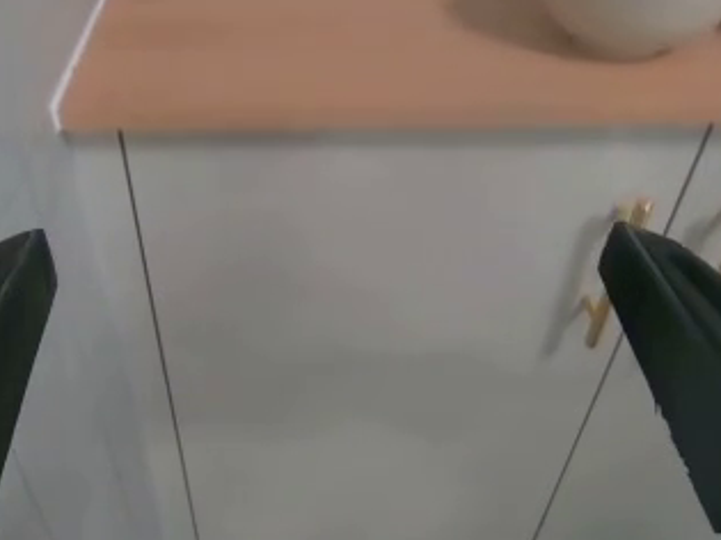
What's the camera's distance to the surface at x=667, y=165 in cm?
Roughly 44.8 centimetres
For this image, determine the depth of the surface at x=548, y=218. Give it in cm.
Roughly 46.8 centimetres
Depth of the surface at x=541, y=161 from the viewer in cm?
Roughly 44.1 centimetres
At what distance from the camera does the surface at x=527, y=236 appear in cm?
Roughly 47.7 centimetres
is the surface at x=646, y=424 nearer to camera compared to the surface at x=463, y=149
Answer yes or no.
No
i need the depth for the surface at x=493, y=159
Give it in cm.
Roughly 43.7 centimetres
